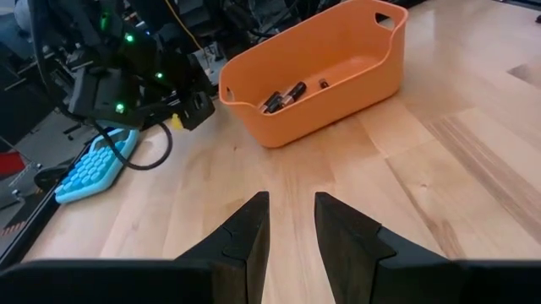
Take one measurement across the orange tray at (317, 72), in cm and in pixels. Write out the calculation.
Real size: about 18.1 cm
Edge pixels: (234, 112), (404, 31)
Size in pixels = sqrt((404 - 234)^2 + (112 - 31)^2) = 188 px
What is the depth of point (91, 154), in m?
0.490
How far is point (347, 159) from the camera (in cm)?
26.2
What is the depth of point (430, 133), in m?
0.242
